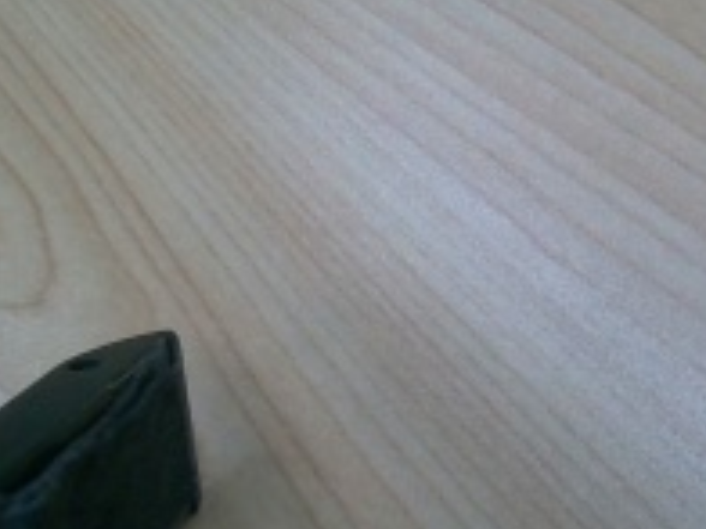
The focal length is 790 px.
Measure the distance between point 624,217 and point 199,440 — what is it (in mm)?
65

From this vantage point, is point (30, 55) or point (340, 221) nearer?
point (340, 221)

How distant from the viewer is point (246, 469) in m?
0.100

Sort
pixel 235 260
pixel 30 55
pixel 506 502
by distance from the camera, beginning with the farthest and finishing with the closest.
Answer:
pixel 30 55 → pixel 235 260 → pixel 506 502

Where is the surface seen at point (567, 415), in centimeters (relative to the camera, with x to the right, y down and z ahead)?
(2.7, 1.9, 9.6)

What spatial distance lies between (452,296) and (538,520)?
32 millimetres

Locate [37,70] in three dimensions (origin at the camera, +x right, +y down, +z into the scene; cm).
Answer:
(-5.0, -3.2, 14.0)

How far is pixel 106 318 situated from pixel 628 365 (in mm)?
71

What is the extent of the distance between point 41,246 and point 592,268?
79mm

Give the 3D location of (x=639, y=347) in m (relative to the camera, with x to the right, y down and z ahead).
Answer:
(0.038, 0.011, 0.099)

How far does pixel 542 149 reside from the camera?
11.7cm

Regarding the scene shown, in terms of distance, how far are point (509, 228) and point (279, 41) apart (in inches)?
2.08

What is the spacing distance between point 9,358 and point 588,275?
7.9cm

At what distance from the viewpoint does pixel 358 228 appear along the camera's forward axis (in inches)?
4.52

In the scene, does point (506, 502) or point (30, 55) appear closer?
point (506, 502)

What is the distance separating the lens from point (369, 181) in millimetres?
119

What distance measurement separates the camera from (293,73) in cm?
13.2

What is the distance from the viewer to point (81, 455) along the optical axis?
66 millimetres

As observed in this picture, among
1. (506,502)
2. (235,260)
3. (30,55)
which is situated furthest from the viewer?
(30,55)

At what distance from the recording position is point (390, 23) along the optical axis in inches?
5.28

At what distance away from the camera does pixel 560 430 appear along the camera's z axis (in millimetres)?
95

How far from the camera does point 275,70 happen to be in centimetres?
13.3

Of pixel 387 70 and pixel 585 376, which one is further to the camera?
pixel 387 70
